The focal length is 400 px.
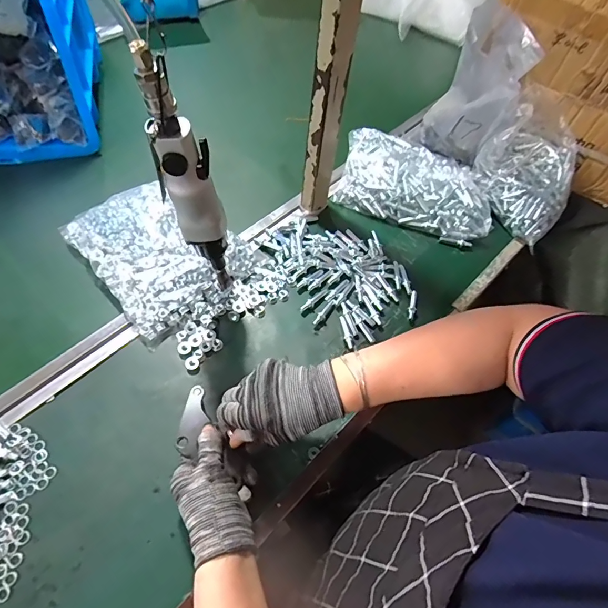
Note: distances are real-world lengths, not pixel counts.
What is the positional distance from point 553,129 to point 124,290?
70.9 centimetres

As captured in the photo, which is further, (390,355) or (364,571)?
(390,355)

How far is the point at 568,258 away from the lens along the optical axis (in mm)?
971

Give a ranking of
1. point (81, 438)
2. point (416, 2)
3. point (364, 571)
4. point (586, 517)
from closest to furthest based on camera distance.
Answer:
point (586, 517) → point (364, 571) → point (81, 438) → point (416, 2)

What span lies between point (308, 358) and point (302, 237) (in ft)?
0.633

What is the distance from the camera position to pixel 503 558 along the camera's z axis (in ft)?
0.724

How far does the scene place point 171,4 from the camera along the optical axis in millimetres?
929

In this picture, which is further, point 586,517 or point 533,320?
point 533,320

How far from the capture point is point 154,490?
43.5cm

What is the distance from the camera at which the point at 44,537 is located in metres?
0.407

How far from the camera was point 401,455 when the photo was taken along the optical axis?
1.986 ft

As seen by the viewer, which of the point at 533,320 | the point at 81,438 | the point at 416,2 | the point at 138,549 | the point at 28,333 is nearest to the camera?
the point at 533,320

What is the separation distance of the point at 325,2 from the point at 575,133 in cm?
50.0

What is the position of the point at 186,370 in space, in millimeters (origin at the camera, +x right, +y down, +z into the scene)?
(-147, 83, 506)

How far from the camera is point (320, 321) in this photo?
556 mm

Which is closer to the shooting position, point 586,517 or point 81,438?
point 586,517

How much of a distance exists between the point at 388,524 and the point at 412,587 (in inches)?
2.60

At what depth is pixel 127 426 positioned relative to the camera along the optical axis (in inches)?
18.31

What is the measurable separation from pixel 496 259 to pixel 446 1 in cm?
69.7

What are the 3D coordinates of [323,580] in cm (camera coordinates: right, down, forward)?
(1.6, 22.5, 32.9)

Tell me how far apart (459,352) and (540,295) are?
89.6cm

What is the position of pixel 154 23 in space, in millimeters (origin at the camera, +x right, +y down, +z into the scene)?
(-379, -712, 1024)

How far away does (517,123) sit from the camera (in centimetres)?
63.2
